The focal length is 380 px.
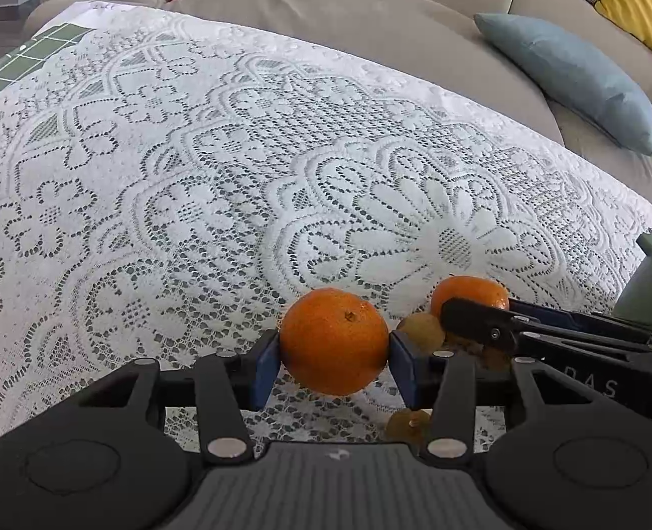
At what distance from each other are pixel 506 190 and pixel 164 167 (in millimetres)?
298

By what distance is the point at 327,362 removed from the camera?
0.133 m

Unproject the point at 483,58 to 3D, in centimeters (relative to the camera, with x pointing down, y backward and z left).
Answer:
(-36.9, -55.4, -28.1)

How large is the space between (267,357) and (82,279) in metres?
0.128

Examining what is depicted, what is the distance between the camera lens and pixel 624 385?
0.290 feet

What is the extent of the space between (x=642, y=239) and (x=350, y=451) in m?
0.274

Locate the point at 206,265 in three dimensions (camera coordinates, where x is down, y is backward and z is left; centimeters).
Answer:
(0.1, -20.1, 6.6)

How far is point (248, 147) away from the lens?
26.6cm

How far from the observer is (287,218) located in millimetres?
232

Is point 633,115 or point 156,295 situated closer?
point 156,295

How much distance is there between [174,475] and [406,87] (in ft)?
1.447

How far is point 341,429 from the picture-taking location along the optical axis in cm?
16.7

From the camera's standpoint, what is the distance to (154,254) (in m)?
0.195

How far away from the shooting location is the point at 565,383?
0.246 ft

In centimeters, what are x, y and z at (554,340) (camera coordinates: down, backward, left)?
(3.0, -12.2, -8.7)

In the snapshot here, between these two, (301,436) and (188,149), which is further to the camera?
(188,149)

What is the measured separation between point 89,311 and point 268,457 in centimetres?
15.4

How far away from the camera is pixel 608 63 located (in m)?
0.529

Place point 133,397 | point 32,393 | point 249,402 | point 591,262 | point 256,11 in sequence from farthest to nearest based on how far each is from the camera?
point 256,11 → point 591,262 → point 32,393 → point 249,402 → point 133,397

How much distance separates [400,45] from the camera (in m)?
0.485

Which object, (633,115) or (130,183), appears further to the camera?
(633,115)

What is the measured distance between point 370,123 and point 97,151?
23.6 cm

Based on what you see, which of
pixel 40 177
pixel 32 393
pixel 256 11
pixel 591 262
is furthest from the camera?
pixel 256 11
